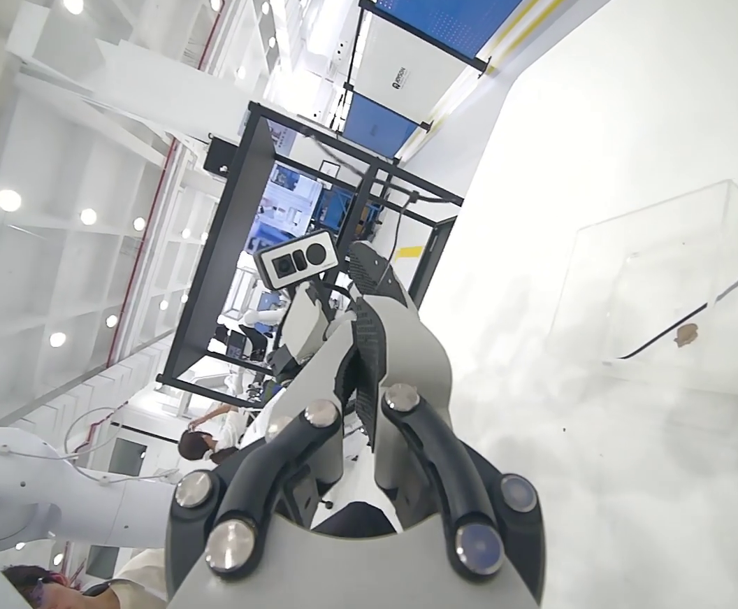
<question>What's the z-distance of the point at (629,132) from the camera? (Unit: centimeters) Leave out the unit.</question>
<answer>27.4</answer>
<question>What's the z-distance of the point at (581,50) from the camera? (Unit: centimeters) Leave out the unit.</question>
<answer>39.5</answer>
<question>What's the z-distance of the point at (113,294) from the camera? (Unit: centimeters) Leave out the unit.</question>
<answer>409.2</answer>
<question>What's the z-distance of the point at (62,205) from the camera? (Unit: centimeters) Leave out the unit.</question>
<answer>304.7</answer>
